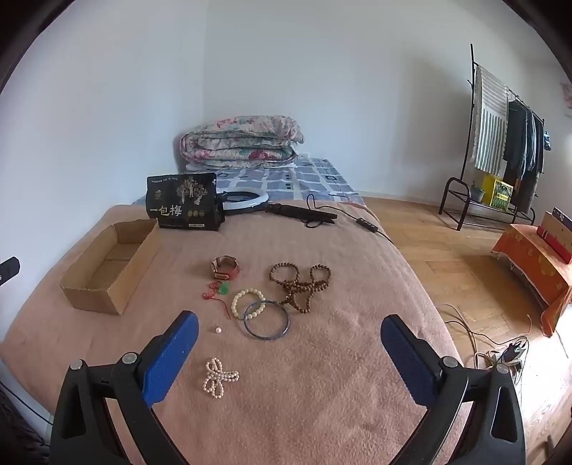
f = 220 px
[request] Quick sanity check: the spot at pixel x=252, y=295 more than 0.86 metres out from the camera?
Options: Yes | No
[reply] No
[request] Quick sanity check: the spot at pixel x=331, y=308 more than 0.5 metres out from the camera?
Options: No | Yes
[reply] No
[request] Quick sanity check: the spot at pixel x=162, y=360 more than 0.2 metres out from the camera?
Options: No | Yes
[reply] No
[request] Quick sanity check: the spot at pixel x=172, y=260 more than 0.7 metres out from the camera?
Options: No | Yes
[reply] No
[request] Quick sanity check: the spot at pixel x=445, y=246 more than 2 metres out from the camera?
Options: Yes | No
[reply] No
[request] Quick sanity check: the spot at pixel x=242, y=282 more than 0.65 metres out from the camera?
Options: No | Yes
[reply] No
